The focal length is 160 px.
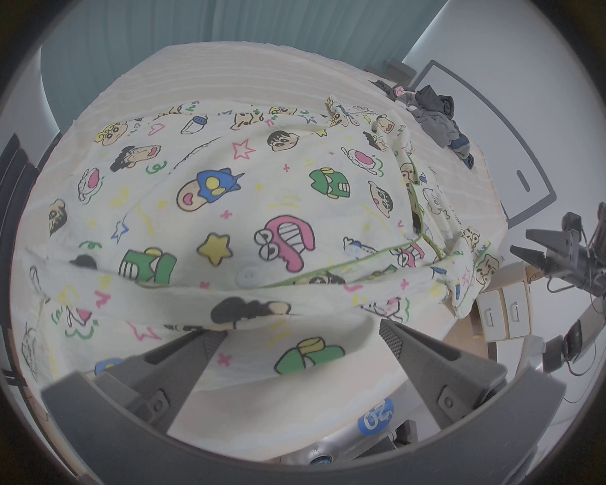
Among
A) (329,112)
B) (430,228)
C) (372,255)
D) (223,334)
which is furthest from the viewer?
(329,112)

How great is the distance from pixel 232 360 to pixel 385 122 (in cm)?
39.1

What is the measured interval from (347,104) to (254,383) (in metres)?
0.494

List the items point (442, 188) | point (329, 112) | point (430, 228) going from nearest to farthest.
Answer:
point (430, 228) < point (329, 112) < point (442, 188)

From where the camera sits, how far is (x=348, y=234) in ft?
0.449

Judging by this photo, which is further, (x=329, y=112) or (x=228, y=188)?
(x=329, y=112)

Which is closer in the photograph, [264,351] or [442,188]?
[264,351]

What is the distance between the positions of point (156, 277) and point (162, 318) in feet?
0.113

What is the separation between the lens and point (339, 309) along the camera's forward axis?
0.097m

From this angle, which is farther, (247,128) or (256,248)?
(247,128)

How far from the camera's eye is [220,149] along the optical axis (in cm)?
13.5

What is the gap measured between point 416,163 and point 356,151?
0.348 feet

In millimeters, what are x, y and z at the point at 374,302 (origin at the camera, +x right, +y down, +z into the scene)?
(51, 42, 106)

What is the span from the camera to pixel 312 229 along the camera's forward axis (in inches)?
5.18

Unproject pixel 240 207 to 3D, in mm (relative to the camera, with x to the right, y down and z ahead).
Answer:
(-49, -27, 123)

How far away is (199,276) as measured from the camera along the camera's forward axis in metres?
0.090

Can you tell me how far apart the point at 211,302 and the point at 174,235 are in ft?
0.195

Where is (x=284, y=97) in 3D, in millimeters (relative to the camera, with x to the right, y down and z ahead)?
(-34, -266, 237)

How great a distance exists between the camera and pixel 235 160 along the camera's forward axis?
142 millimetres

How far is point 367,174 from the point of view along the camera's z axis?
197 millimetres

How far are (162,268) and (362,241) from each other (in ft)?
0.504

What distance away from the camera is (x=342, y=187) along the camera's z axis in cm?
17.1

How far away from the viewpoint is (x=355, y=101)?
338 millimetres
